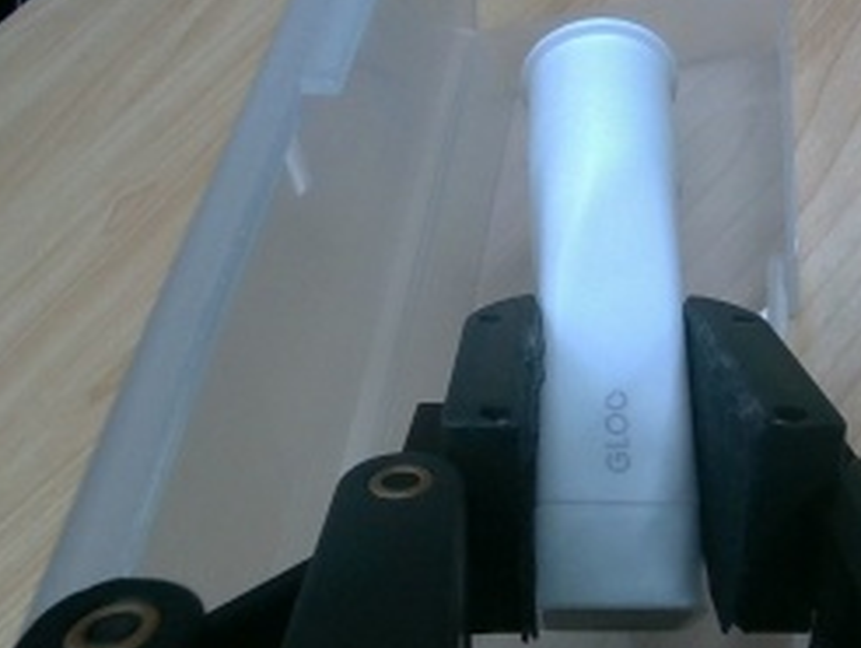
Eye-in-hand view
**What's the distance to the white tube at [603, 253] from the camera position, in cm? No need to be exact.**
10 cm

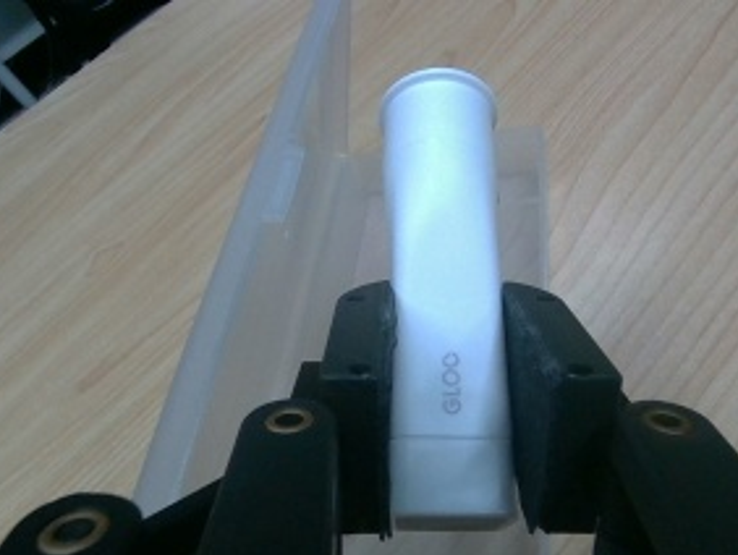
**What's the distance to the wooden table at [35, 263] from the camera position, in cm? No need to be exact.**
27 cm

